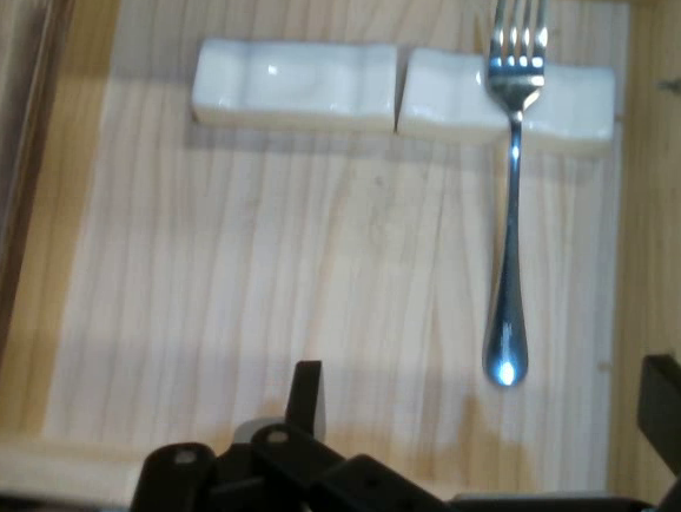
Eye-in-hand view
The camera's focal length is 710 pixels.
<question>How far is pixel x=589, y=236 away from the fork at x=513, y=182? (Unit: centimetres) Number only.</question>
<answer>4.7</answer>
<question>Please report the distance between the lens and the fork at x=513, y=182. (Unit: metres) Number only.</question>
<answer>0.355</answer>
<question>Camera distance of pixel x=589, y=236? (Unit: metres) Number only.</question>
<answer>0.358</answer>
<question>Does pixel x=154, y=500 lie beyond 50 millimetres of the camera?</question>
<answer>Yes.</answer>
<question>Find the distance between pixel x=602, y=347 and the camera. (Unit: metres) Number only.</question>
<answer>0.348</answer>
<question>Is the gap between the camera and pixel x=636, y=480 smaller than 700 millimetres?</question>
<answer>Yes.</answer>
